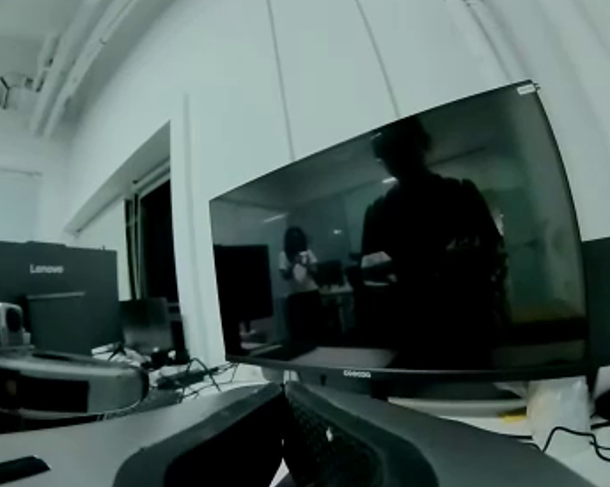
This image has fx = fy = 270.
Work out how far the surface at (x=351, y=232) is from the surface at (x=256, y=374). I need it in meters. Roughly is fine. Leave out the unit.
0.52

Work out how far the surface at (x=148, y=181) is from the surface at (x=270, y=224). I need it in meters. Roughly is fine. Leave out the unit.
1.40

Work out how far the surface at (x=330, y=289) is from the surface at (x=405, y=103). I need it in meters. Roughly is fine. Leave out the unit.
0.48

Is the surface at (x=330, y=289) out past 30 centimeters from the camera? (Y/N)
Y.

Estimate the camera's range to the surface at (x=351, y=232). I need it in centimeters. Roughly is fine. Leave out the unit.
40

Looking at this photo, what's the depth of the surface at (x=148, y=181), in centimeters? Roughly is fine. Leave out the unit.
149

